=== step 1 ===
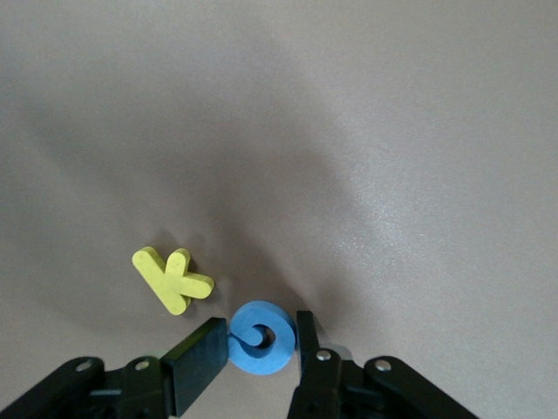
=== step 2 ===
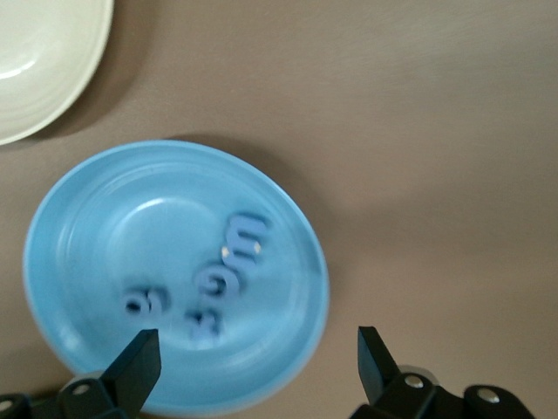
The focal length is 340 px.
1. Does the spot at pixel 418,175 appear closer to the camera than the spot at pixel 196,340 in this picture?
yes
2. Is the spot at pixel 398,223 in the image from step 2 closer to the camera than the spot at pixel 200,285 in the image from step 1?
no
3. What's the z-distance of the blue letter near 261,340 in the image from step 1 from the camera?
~14.9 centimeters
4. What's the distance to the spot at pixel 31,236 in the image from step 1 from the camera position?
~15.4 centimeters
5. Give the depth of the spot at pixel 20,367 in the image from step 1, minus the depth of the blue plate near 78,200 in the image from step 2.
-5.4 centimeters
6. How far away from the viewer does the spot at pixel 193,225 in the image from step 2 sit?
~23.0 centimeters
